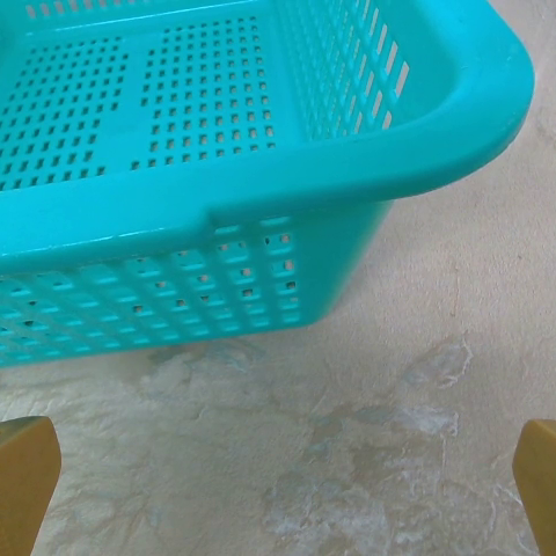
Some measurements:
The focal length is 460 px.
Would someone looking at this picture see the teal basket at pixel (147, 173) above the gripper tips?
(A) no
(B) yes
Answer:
(B)
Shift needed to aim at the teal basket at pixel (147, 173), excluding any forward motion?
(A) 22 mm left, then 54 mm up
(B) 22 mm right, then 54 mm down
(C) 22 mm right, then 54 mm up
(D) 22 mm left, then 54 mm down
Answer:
(A)
